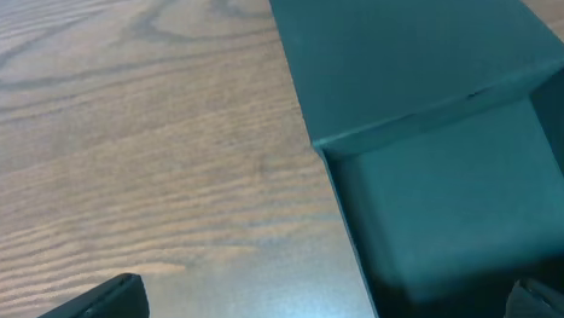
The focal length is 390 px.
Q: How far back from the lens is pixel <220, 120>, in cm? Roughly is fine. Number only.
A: 40
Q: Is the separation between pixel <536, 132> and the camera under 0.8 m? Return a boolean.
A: true
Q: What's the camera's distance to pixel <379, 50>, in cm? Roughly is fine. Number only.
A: 32
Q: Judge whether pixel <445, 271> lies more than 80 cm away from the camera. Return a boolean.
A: false
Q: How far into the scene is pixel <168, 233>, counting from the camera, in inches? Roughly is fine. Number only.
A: 15
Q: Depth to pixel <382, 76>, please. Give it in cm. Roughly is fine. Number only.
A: 31
